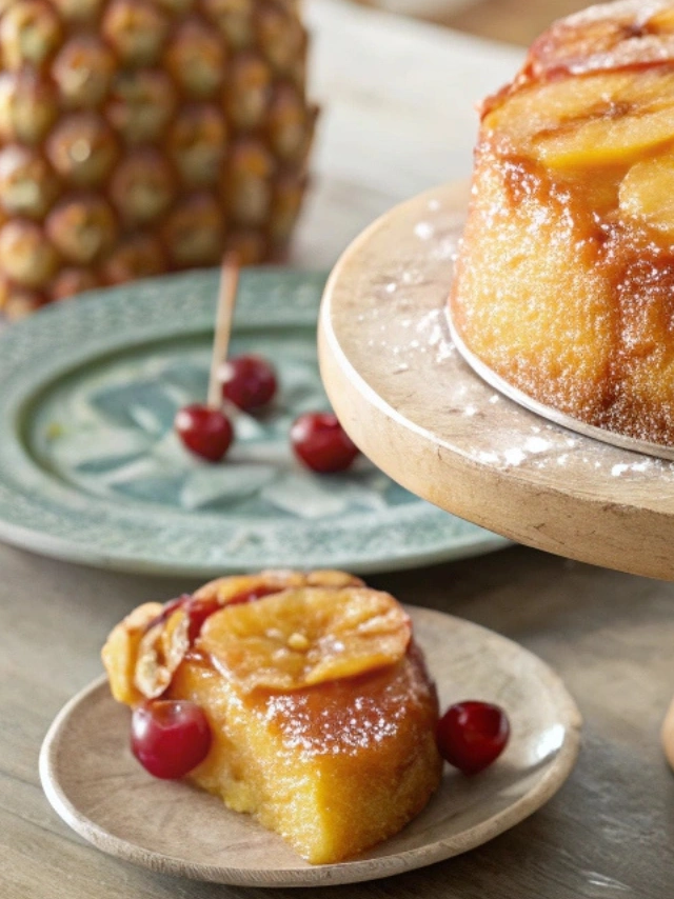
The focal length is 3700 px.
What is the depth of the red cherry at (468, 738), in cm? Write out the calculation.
Edges: (473, 700), (473, 775)
Actual span ≈ 2.1 cm
Span in pixels = 775 − 700 = 75 px
Depth = focal length × actual span / span in pixels = 3700 × 2.1 / 75 = 103.6 cm
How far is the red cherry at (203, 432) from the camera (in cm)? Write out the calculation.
Edges: (174, 429), (234, 429)
Actual span ≈ 2.0 cm
Span in pixels = 234 − 174 = 60 px
Depth = focal length × actual span / span in pixels = 3700 × 2.0 / 60 = 123.3 cm
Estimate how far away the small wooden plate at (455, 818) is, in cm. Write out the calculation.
Edges: (63, 819), (575, 703)
Actual span ≈ 14.6 cm
Span in pixels = √((575 − 63)² + (819 − 703)²) = 525 px
Depth = focal length × actual span / span in pixels = 3700 × 14.6 / 525 = 102.9 cm
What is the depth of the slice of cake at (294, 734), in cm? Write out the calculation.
Edges: (111, 694), (436, 694)
Actual span ≈ 9.0 cm
Span in pixels = 436 − 111 = 325 px
Depth = focal length × actual span / span in pixels = 3700 × 9.0 / 325 = 102.5 cm
